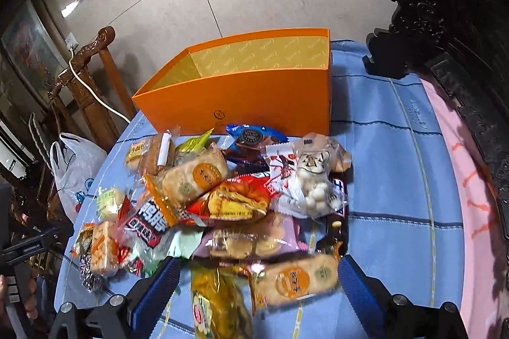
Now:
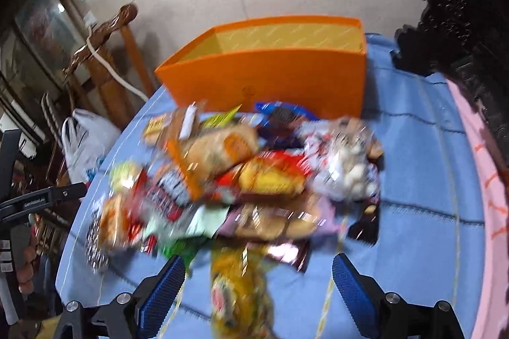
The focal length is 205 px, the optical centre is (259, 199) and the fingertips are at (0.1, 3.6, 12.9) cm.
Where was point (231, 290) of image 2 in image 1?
[208, 306]
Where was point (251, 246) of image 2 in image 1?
[224, 264]
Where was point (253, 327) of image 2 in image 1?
[232, 338]
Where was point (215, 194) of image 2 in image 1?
[188, 220]
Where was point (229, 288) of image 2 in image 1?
[206, 304]
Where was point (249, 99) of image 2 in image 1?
[220, 121]
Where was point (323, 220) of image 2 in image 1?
[286, 240]
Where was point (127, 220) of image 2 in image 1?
[115, 245]
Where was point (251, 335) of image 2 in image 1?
out of view
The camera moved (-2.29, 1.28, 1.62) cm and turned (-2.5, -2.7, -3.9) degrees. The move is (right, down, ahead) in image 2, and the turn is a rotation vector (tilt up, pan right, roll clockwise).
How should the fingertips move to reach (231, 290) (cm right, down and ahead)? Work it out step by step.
In image 1: (208, 306)
Lens distortion: too large to triangulate
Depth ≈ 16.0 cm
Right of the camera ≈ -2.4 cm
Down from the camera ≈ 7.6 cm
Offset = (right, down, depth) - fingertips = (-2.4, 7.6, 16.0) - (0.1, 3.6, 12.9) = (-2.5, 4.0, 3.1) cm
Between the fingers? no
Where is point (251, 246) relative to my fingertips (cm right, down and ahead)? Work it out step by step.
In image 1: (224, 264)
Lens distortion: small
With the camera's turn undone = (224, 264) rotated by (2.5, 2.7, 3.9) degrees = (230, 252)
Parallax in x = 230 - 251 = -21 px
Pixels from centre = 230 - 259 = -29 px
Depth = (focal length * move right - pixels from centre * move ahead) / parallax = (205 * (-2.29) - (-29) * 1.62) / (-21) = (-469.45 - (-46.98)) / (-21) = -422.47 / (-21) = 20.1 cm
Right of the camera = (x - centre x) * depth / focal length = (251 - 259) * 20.1 / 205 = -0.8 cm
Down from the camera = (y - centre y) * depth / focal length = (246 - 199) * 20.1 / 205 = 4.6 cm
Offset = (right, down, depth) - fingertips = (-0.8, 4.6, 20.1) - (0.1, 3.6, 12.9) = (-0.9, 1.0, 7.2) cm
Between the fingers? no
